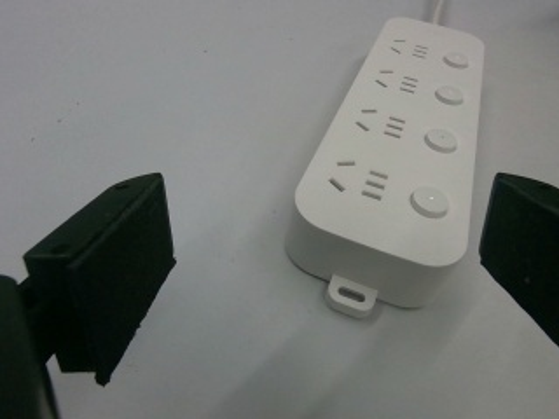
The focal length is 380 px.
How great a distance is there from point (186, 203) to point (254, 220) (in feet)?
0.111

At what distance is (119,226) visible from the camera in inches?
3.09

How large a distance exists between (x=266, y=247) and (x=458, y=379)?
0.299 ft

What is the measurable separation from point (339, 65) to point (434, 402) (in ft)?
0.745

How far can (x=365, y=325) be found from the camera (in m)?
0.146

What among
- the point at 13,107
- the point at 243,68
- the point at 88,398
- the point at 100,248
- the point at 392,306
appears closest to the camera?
the point at 100,248

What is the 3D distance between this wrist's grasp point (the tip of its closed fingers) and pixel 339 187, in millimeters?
44

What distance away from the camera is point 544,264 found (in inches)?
3.02

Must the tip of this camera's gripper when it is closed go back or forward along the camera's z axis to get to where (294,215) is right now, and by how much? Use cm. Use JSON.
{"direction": "forward", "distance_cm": 3.7}

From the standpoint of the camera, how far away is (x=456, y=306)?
153 mm

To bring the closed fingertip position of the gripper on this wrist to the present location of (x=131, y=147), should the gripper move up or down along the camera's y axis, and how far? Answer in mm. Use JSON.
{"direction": "up", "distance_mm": 35}

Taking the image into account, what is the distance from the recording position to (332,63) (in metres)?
0.277

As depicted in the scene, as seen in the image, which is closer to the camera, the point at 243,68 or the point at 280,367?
the point at 280,367

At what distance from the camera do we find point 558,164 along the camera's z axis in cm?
21.6

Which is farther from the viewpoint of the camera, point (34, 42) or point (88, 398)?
point (34, 42)

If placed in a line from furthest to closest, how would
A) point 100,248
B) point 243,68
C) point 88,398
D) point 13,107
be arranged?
1. point 243,68
2. point 13,107
3. point 88,398
4. point 100,248

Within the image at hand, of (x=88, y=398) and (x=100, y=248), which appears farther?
(x=88, y=398)

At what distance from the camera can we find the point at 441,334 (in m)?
0.145

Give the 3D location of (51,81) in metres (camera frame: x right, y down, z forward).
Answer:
(-0.141, -0.080, 0.243)

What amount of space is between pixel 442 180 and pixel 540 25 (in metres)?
0.314

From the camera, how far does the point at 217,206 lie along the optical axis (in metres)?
0.183

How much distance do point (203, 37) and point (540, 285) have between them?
0.930 feet

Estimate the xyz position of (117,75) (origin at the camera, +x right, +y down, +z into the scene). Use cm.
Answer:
(-10.4, -8.7, 25.1)

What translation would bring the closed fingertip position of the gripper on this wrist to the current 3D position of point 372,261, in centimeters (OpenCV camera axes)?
(1.8, 1.7, 2.7)

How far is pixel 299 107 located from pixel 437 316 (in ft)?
0.489

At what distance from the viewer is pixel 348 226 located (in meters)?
0.139

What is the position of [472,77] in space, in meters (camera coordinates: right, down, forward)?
(0.114, -0.078, 0.217)
